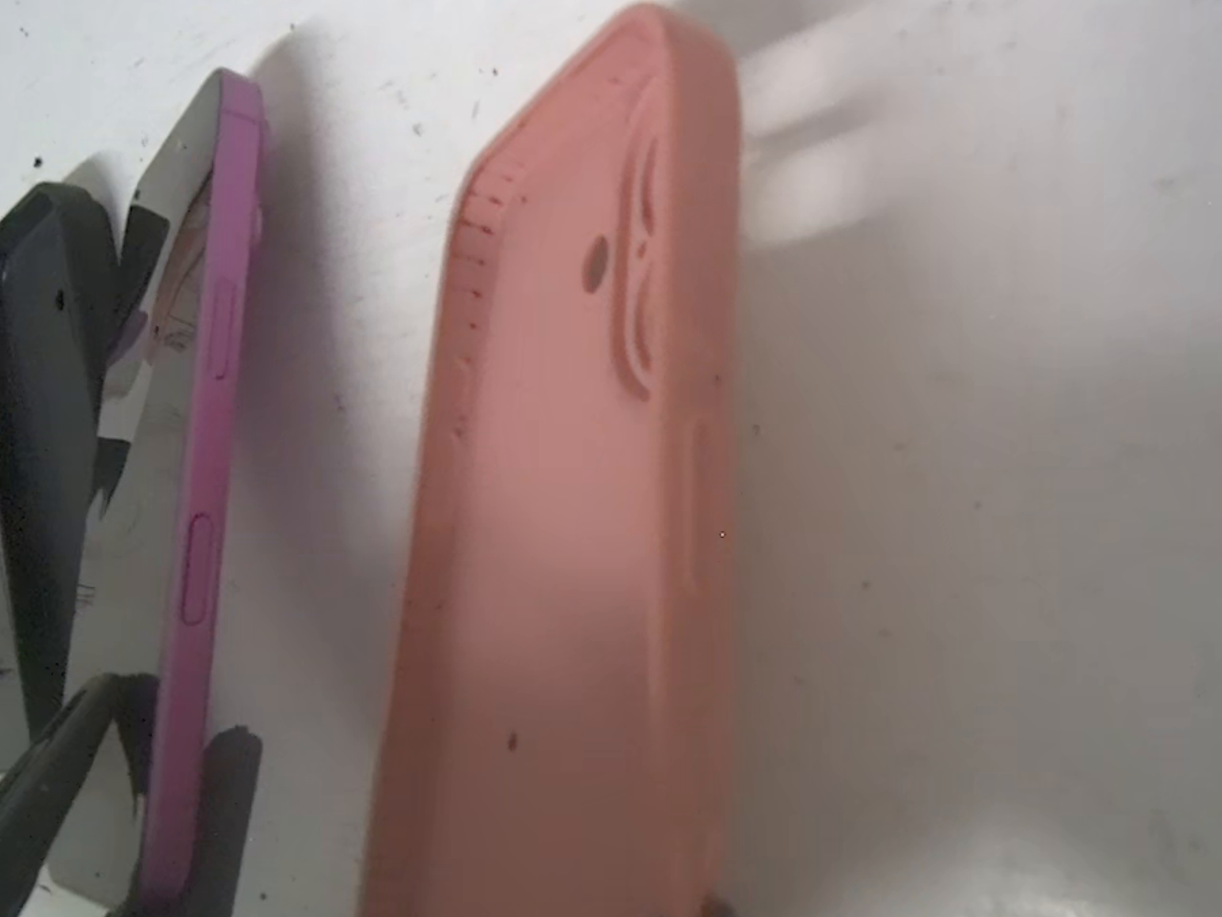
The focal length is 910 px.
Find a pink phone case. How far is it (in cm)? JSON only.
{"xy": [239, 102], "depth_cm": 18.4}
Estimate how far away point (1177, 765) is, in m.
0.109
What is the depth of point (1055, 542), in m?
0.114
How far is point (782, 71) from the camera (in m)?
0.130
